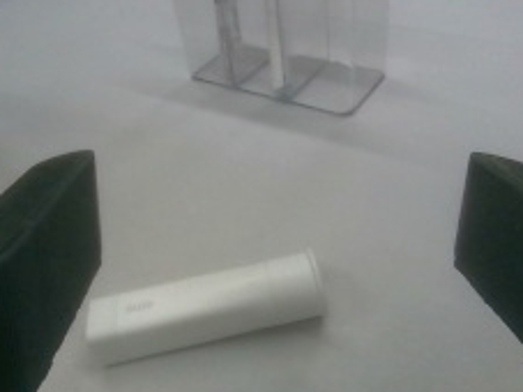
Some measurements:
### Camera distance of the holder?
roughly 10.9 in

### how far away is the tube from the camera in this shot
roughly 7.1 in

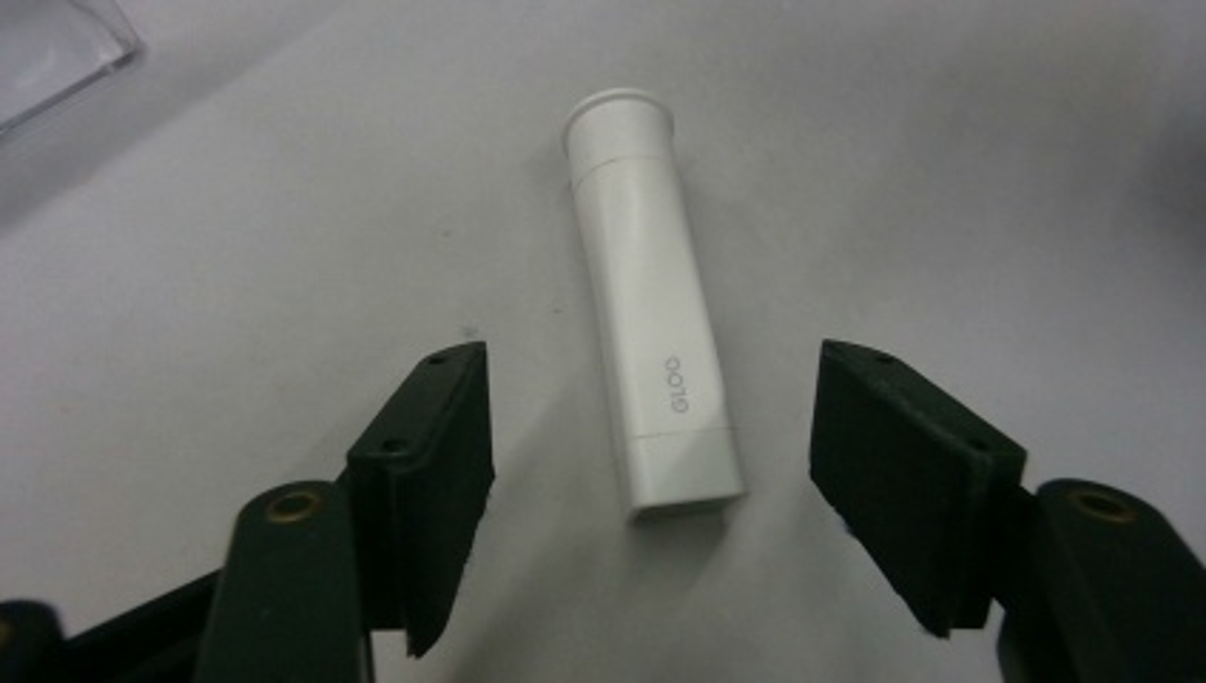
### Camera distance of the white tube?
roughly 4.6 in

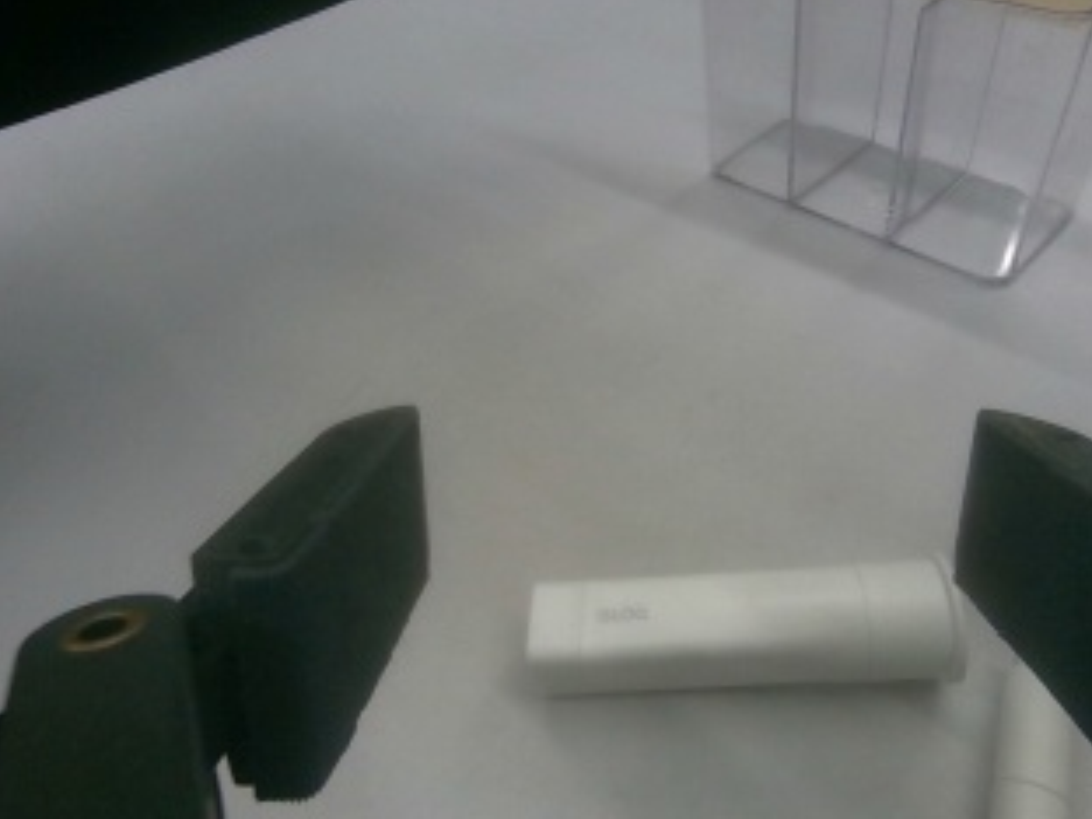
### Camera distance of the white stick?
roughly 6.1 in

